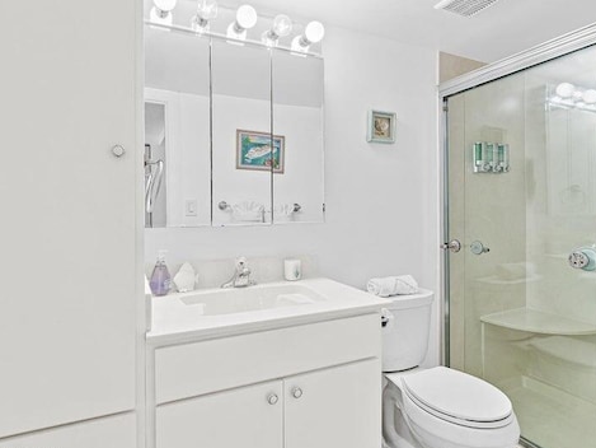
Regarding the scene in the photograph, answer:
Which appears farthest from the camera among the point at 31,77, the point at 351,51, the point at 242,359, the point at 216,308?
the point at 351,51

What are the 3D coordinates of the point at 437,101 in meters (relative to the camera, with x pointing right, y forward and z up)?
(0.77, 2.22, 0.68)

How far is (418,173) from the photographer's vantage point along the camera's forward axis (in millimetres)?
2180

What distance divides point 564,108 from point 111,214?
6.19ft

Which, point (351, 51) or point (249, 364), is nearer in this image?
point (249, 364)

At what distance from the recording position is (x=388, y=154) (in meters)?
2.07

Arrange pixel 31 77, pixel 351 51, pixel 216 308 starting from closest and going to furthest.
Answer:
pixel 31 77 → pixel 216 308 → pixel 351 51

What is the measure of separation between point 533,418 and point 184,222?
72.5 inches

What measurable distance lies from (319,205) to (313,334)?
2.35ft

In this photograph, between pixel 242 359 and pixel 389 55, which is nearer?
pixel 242 359

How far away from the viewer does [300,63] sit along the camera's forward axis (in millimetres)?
1782

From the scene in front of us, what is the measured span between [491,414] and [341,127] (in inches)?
51.5

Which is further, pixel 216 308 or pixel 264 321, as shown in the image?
pixel 216 308

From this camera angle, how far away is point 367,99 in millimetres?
1999

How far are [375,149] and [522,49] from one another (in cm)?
97

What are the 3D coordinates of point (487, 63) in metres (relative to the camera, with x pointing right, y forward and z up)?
(1.08, 2.29, 0.92)

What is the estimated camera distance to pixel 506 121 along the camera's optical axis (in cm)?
200

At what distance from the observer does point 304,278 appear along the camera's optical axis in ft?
6.00

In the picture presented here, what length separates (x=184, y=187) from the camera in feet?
5.18

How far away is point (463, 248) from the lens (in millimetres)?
2201

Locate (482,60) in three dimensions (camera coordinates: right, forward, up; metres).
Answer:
(1.04, 2.27, 0.93)

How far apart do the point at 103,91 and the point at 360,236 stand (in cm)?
135

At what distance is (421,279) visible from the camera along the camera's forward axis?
2.21 meters
